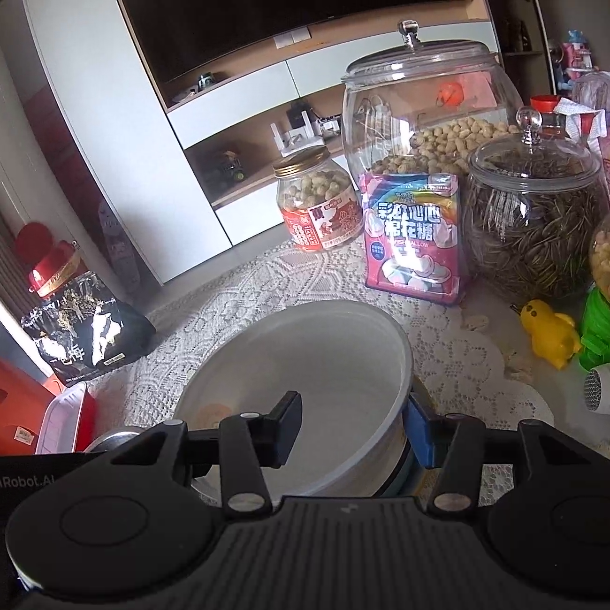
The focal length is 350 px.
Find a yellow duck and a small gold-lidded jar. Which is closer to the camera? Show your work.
Yellow duck: pixel (551, 333), depth ≈ 26.5 cm
Small gold-lidded jar: pixel (316, 202), depth ≈ 47.7 cm
Depths: 26.5 < 47.7
Answer: yellow duck
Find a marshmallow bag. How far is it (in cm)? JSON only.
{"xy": [413, 234], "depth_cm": 36.4}
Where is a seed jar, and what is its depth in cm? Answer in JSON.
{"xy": [532, 220], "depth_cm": 25.6}
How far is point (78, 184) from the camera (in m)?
1.298
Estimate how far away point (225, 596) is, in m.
0.033
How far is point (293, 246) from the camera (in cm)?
57.8
